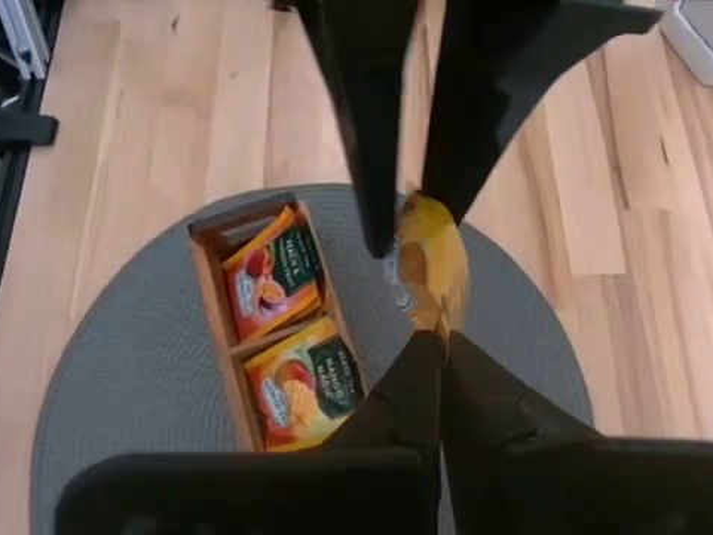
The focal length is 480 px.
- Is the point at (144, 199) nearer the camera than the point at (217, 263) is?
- No
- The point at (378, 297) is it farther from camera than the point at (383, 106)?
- Yes
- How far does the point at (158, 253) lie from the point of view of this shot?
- Close to 14.7 inches.
